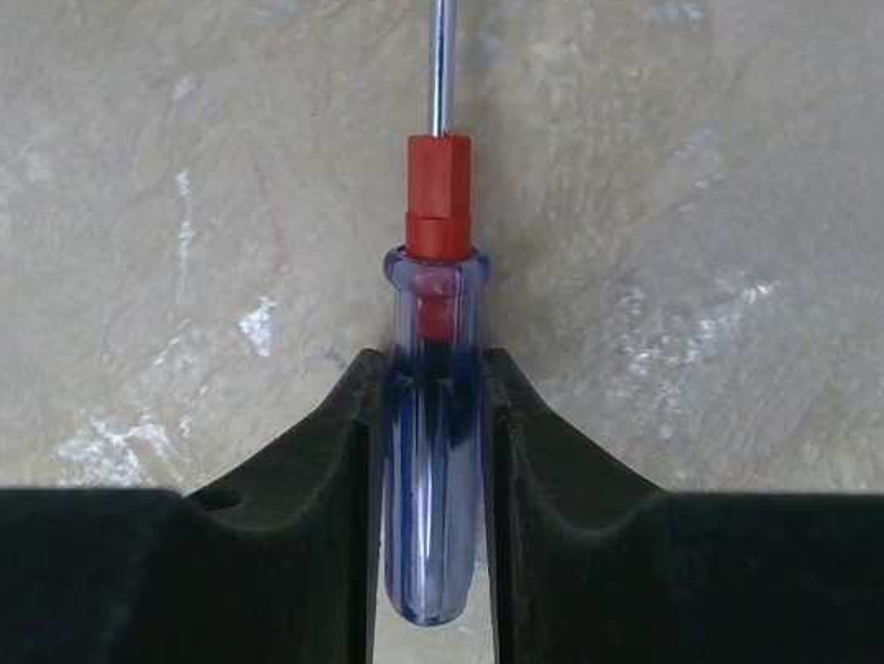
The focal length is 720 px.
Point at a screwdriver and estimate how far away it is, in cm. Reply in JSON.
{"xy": [436, 268], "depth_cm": 13.0}
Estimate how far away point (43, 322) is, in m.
0.158
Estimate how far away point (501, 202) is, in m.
0.144
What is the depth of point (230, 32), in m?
0.139
